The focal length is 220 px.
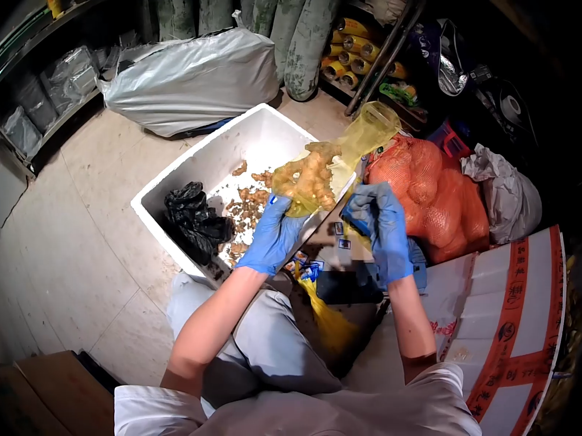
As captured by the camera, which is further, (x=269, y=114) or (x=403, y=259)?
(x=269, y=114)

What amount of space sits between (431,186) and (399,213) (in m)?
0.506

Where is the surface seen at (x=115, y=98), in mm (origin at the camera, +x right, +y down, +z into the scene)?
(-656, -463, 560)

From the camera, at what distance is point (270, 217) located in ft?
1.081

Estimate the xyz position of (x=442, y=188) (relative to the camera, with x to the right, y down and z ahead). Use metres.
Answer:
(0.530, -0.105, 0.649)

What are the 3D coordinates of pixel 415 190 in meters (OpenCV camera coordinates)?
(0.420, -0.095, 0.664)

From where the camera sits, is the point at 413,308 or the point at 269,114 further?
the point at 269,114

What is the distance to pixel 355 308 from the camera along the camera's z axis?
0.833 metres

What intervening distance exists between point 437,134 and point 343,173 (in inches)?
37.44

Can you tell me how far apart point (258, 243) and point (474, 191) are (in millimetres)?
830

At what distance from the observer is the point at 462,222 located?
643 mm

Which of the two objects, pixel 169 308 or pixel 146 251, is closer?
pixel 169 308

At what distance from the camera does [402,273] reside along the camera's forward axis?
26.8cm

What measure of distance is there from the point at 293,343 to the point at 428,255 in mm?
734

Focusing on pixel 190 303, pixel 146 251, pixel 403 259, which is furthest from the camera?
pixel 146 251

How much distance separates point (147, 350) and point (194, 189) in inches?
25.13

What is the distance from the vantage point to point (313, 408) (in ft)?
0.725

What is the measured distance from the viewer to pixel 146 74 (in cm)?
55.0

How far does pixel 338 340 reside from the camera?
768 mm

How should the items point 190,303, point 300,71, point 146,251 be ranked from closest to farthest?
point 190,303, point 146,251, point 300,71

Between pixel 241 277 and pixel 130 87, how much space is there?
2.633 ft

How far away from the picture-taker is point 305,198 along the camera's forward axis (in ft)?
1.055

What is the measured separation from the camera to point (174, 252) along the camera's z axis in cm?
51.0
